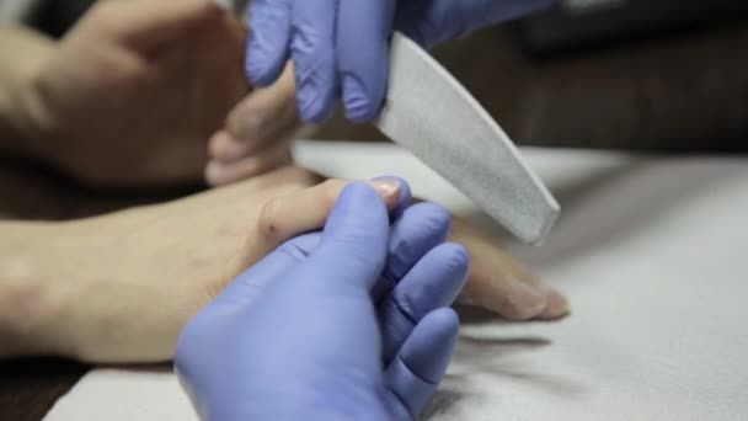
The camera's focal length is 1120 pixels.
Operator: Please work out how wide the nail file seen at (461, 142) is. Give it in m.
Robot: About 0.027m
